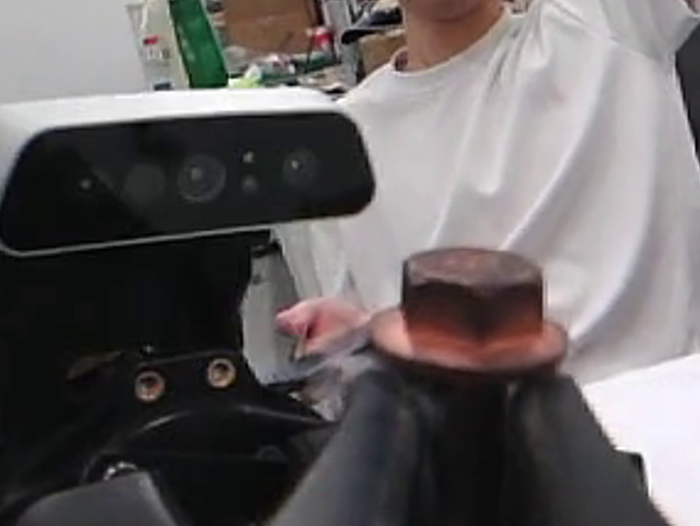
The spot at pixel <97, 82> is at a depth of 144.4 in.
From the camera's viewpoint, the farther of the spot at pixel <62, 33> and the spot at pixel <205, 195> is the spot at pixel <62, 33>.
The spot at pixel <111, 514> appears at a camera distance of 6.8 in.
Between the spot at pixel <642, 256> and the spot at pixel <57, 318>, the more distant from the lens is the spot at pixel <642, 256>.
